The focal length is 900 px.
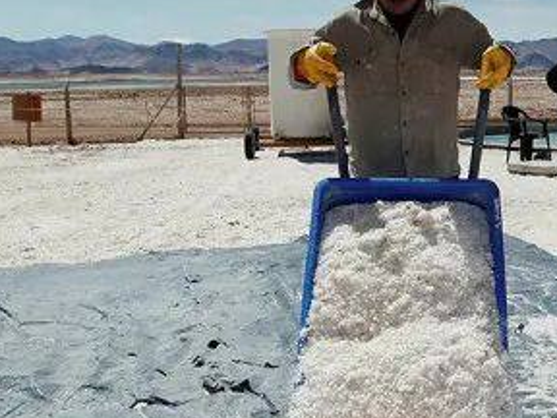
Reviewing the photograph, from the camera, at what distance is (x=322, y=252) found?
11.1 feet

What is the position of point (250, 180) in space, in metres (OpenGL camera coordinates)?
(-0.35, 0.36, -11.79)

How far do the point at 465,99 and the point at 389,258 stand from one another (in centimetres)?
3372

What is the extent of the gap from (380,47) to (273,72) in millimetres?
10761

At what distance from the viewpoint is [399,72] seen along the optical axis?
3619mm

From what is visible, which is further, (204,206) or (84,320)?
(204,206)

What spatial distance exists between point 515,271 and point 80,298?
2.74m

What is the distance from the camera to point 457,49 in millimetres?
3589

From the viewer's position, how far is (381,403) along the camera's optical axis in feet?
9.49

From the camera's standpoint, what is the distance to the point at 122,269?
6369 mm

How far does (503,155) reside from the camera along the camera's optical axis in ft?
45.9

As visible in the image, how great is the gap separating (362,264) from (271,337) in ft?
5.26

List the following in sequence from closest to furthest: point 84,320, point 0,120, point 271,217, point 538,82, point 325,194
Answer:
point 325,194 < point 84,320 < point 271,217 < point 0,120 < point 538,82

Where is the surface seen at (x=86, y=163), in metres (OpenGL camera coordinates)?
(-3.00, 0.72, -14.78)

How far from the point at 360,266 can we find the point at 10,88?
66215 millimetres

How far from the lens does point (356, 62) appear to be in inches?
145

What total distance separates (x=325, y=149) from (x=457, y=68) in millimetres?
10965

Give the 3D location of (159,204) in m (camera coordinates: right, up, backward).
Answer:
(-1.30, 0.05, -10.25)

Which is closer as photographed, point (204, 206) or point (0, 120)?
point (204, 206)

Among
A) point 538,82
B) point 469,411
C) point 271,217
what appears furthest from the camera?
point 538,82

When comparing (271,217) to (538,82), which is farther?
(538,82)

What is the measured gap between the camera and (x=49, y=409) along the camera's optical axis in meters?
4.06

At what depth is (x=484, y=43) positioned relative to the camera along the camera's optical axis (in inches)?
141
